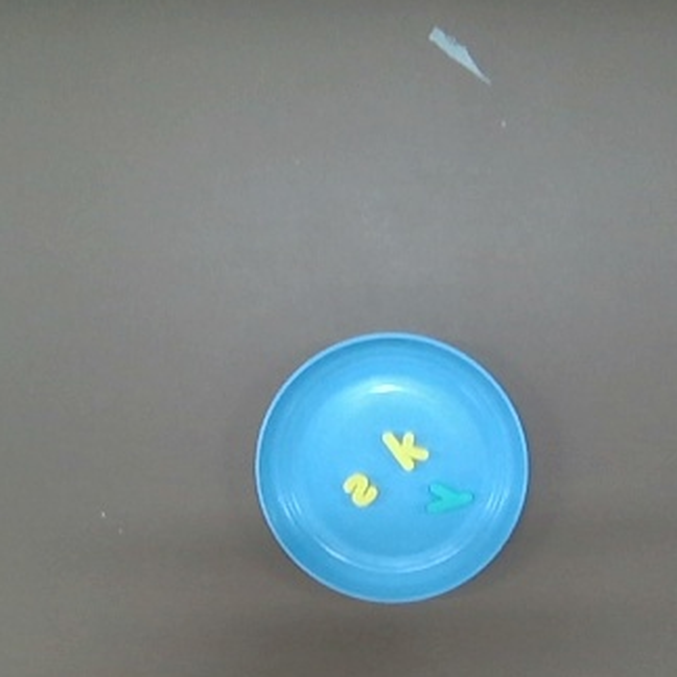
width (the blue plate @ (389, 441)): 196 mm.
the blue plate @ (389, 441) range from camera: 602 mm.
